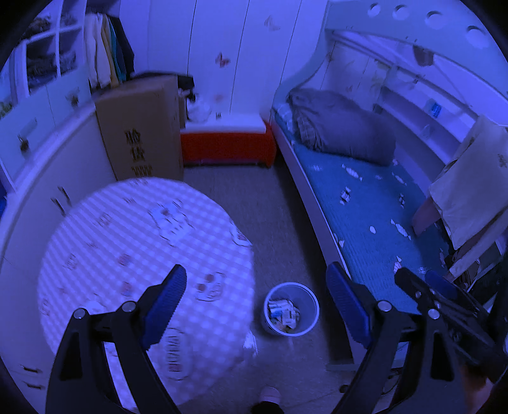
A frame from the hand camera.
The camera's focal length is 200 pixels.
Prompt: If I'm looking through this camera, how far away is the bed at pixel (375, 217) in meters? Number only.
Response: 0.940

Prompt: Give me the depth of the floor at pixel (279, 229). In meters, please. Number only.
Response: 1.328

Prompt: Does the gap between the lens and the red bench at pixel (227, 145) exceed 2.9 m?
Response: no

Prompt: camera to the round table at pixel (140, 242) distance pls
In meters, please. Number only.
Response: 0.373

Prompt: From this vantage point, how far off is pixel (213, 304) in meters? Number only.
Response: 0.322

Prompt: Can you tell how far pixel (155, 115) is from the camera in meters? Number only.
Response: 0.839

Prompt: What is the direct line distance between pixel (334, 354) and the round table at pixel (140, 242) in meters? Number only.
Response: 1.095

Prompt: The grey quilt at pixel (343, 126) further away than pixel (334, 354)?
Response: yes

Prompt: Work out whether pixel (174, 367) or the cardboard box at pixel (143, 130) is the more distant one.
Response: cardboard box at pixel (143, 130)

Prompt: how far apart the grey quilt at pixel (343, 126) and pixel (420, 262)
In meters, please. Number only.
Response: 1.003

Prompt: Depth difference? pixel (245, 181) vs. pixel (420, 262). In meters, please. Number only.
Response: 0.817

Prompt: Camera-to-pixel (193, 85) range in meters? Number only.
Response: 1.249

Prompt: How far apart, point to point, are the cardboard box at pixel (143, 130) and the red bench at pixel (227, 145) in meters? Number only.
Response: 0.705

